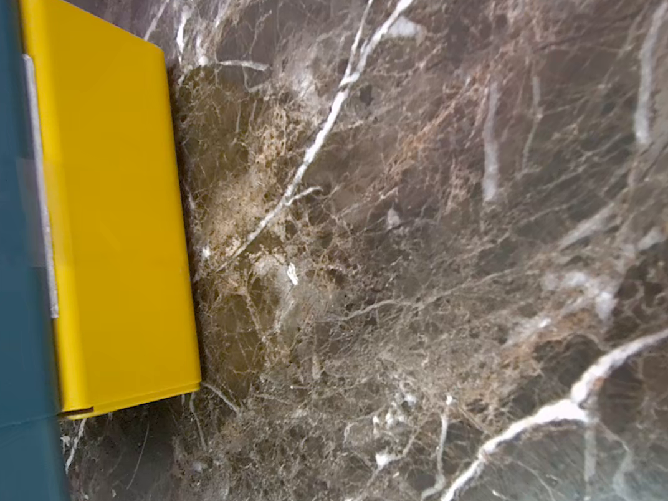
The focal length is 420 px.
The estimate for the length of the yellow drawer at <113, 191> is 206 millimeters.
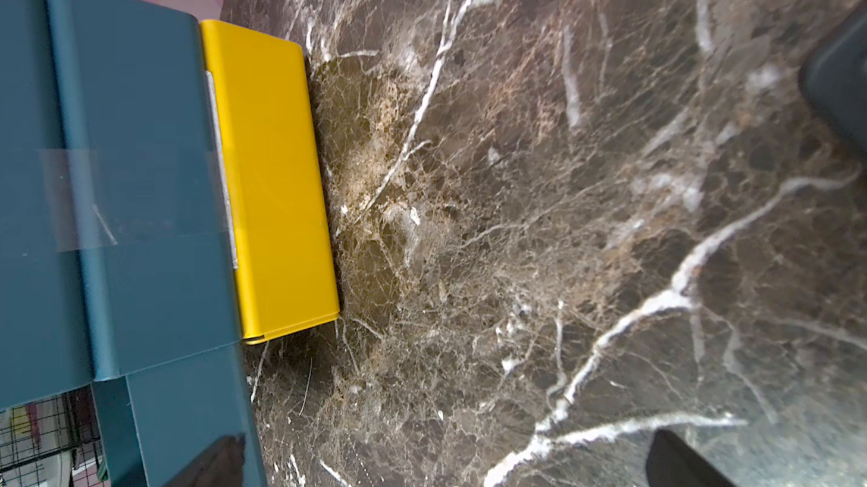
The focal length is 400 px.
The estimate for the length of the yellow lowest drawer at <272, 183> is 204 millimeters.
